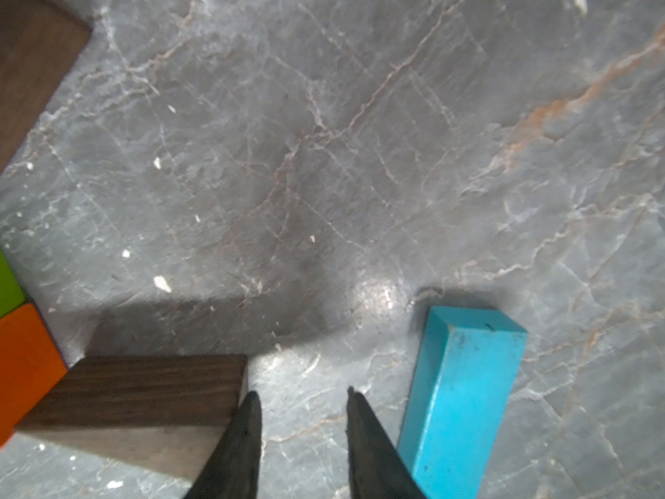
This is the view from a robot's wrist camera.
lateral correction for the light-blue bar seen at [473, 341] ... Right.
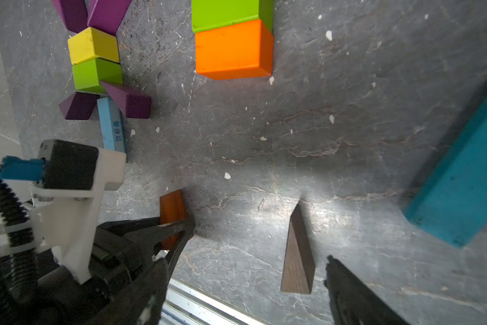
lateral correction for the orange brick seen at [235, 48] ... Left.
